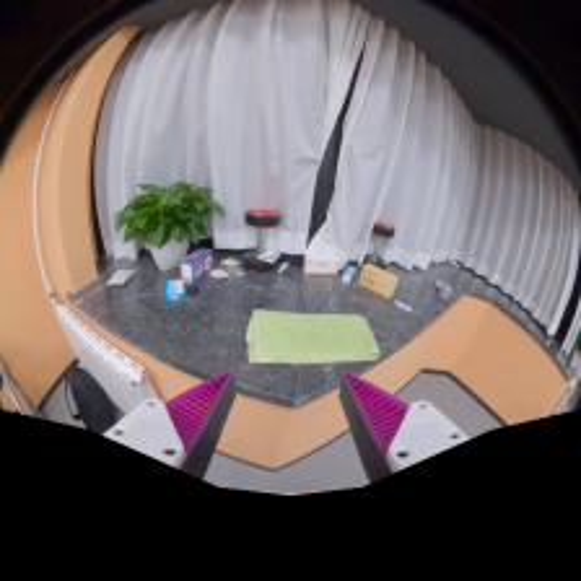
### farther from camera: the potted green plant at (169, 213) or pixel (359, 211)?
Pixel (359, 211).

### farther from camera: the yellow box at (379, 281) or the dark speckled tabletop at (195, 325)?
The yellow box.

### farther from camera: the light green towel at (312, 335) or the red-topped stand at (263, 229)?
The red-topped stand.

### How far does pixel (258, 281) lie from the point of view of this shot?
961 millimetres.

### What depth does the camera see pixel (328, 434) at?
952 millimetres.

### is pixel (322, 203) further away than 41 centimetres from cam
Yes.

